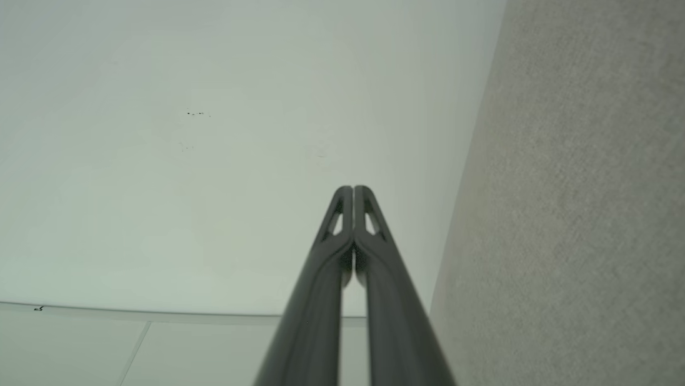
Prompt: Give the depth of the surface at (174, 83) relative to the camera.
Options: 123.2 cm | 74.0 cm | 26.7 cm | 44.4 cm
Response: 44.4 cm

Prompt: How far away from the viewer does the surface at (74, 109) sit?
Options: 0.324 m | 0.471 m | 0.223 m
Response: 0.471 m

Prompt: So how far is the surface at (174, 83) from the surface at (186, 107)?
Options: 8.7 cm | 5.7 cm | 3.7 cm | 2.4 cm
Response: 3.7 cm

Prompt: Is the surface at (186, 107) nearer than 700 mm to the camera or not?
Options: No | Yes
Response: Yes

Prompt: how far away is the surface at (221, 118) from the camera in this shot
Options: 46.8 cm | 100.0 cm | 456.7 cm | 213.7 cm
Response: 46.8 cm

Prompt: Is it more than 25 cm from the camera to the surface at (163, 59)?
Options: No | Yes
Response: Yes

